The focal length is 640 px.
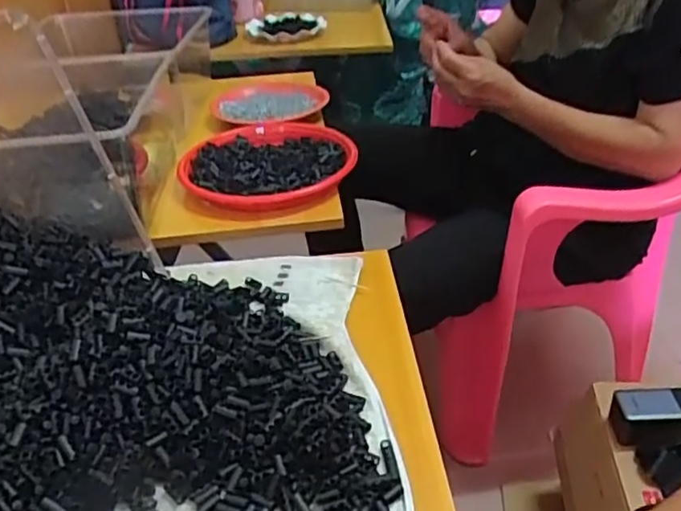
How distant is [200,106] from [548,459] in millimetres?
852

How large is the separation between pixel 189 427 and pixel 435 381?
563 millimetres

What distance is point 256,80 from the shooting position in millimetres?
1192

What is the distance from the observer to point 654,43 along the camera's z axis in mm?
808

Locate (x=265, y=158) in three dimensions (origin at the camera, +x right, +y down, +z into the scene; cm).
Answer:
(-10.2, -13.2, 87.7)

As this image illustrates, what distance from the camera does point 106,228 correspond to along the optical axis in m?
0.80

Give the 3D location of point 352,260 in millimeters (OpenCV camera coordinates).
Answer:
(13, 6, 699)

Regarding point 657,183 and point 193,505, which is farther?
point 657,183

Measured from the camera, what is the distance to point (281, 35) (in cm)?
140.8

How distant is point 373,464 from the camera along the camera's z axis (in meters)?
0.48

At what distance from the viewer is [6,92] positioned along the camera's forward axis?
1142 millimetres

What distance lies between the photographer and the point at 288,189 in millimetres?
813

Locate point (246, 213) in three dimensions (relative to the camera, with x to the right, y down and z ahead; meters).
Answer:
(-0.116, -0.052, 0.799)

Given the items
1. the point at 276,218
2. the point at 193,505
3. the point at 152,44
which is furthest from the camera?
the point at 152,44

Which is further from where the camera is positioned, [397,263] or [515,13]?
[515,13]

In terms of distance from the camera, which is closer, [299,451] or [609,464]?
[299,451]

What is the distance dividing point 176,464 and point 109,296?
6.58 inches

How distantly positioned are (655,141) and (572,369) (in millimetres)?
407

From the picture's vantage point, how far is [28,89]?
1127mm

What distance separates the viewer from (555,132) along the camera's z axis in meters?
0.87

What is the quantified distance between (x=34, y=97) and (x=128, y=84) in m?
0.16

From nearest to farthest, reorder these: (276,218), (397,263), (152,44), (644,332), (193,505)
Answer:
1. (193,505)
2. (276,218)
3. (397,263)
4. (644,332)
5. (152,44)

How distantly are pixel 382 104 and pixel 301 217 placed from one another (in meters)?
1.20
